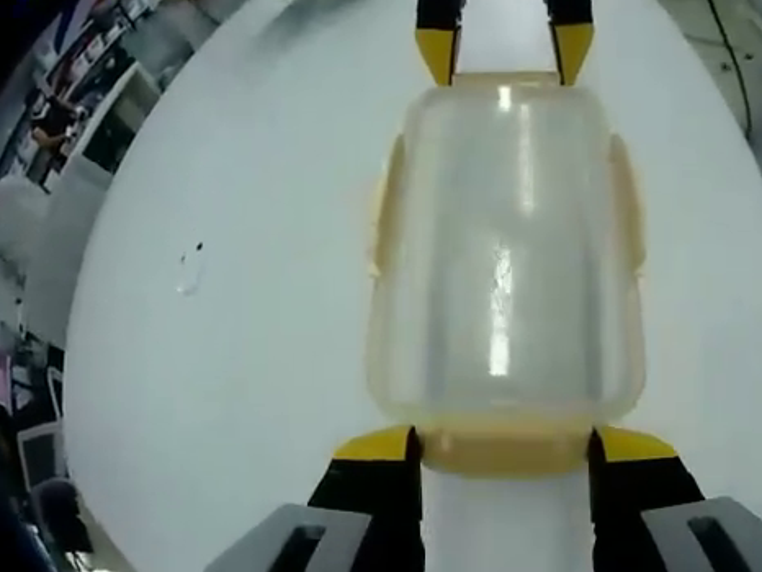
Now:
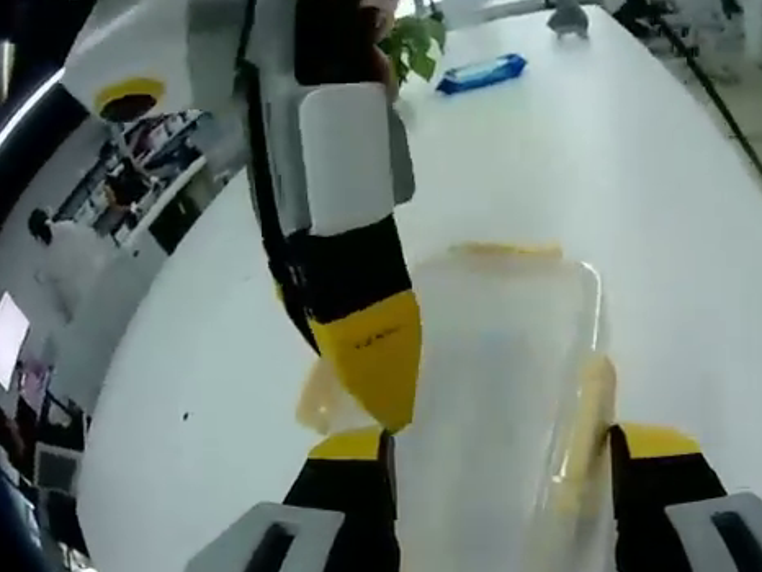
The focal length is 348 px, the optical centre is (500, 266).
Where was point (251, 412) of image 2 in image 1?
[286, 203]
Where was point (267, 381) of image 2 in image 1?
[301, 172]
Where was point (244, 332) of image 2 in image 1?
[259, 150]
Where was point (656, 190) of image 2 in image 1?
[615, 35]
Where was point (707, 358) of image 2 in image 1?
[660, 123]
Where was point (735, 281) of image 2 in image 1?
[674, 90]
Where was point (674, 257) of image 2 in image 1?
[631, 71]
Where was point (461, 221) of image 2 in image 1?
[468, 42]
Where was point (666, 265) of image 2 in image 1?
[626, 74]
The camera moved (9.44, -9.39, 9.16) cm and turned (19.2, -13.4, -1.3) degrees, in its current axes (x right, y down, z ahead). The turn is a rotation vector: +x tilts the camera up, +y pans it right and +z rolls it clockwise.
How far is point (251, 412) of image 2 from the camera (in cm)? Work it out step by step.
Match in image 1: (286, 203)
Lens distortion: too large to triangulate
Depth: about 23.4 cm
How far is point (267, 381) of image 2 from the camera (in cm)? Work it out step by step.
Match in image 1: (301, 172)
Lens distortion: too large to triangulate
Depth: about 25.4 cm
